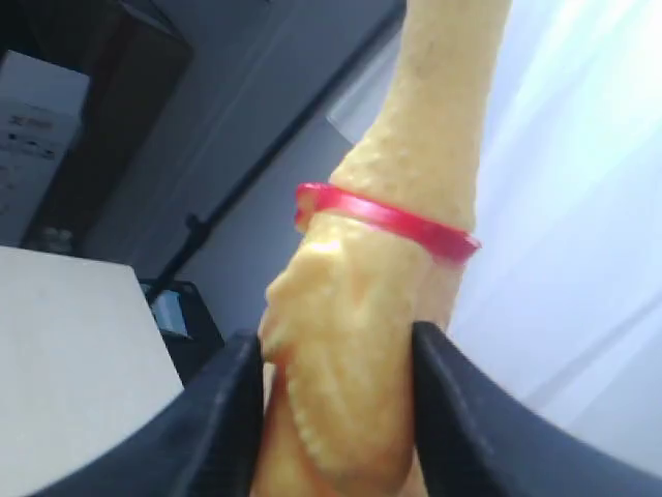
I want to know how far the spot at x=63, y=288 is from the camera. 0.60 m.
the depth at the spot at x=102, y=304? 0.62 m.
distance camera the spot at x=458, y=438 0.06 m.
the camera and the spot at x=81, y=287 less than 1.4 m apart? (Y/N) Y.
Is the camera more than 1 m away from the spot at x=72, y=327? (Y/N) N.
